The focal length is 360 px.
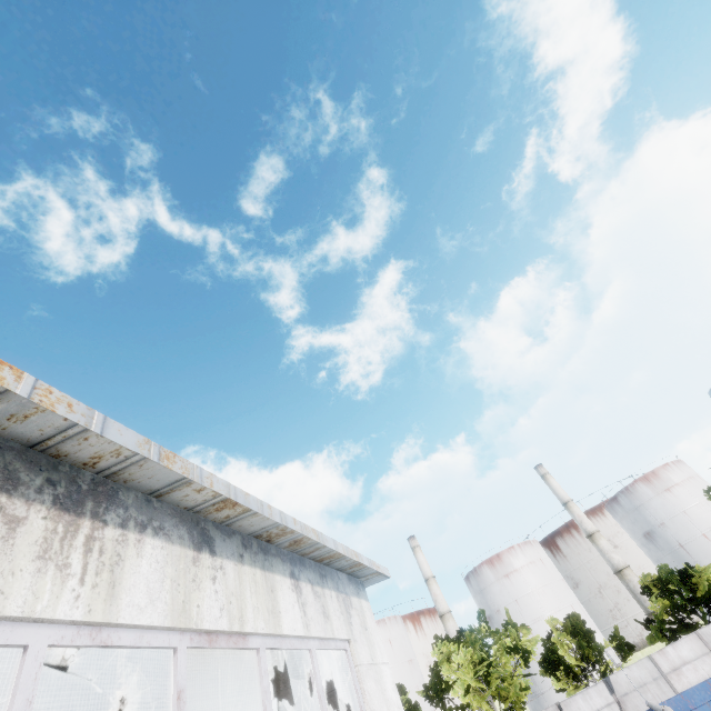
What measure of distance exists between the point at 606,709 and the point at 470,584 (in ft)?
119

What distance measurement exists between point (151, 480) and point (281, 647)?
7.87 feet

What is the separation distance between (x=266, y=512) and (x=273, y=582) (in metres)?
0.91

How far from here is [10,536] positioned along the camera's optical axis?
6.73 feet

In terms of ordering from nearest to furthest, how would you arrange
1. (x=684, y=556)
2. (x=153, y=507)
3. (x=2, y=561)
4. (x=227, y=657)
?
(x=2, y=561) < (x=153, y=507) < (x=227, y=657) < (x=684, y=556)

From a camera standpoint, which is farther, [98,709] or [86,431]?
[98,709]

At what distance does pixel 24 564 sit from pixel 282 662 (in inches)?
242

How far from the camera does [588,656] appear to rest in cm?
2498

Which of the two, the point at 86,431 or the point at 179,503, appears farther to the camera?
the point at 179,503

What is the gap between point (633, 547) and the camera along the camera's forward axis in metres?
74.3

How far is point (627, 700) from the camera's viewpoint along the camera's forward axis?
2047 cm

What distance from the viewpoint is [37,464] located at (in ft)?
7.88

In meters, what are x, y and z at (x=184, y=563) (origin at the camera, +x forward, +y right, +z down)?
(3.11, -1.49, 1.82)

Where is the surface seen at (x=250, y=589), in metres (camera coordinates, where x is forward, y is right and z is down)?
(3.73, -1.10, 2.46)

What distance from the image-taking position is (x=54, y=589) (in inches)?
83.3

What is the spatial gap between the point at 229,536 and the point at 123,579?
1.42 meters

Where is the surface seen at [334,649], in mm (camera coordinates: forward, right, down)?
(4777, -276, 3949)

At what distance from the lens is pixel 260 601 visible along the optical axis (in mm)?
3777

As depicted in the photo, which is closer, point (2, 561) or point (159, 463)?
point (2, 561)

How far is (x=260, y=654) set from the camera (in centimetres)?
346

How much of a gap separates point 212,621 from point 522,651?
31.8m

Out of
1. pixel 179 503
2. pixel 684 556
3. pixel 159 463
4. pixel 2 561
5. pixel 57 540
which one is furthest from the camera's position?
pixel 684 556

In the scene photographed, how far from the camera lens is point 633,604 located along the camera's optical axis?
70125mm
